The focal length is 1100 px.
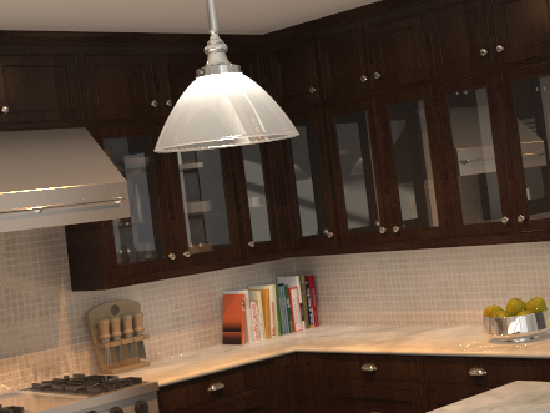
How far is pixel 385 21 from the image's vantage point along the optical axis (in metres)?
5.45

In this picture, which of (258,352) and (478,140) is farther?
(258,352)

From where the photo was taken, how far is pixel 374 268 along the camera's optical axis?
20.0 ft

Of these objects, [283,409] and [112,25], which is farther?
[283,409]

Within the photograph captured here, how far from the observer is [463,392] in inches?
194

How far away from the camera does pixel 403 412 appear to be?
17.1 feet

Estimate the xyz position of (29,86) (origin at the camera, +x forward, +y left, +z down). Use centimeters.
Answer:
(519, 114, -56)

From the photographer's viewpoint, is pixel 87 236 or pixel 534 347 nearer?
pixel 534 347

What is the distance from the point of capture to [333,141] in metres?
5.81

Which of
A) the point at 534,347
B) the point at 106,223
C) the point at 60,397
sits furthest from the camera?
the point at 106,223

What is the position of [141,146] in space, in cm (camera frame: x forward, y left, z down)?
(558, 67, -30)

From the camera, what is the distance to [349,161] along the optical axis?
5740mm

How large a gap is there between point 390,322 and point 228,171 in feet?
3.98

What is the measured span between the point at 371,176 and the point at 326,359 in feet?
3.13

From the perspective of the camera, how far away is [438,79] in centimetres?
523

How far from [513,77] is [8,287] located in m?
2.58

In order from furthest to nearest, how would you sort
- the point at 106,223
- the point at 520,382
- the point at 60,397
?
the point at 106,223, the point at 60,397, the point at 520,382

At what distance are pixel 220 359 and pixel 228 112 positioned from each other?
3.42 meters

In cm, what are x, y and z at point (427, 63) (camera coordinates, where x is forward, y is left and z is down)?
(528, -74, -70)

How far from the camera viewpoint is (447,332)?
5.47 m

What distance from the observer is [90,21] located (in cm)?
513

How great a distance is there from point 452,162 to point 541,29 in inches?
31.4

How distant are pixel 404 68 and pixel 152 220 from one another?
147cm
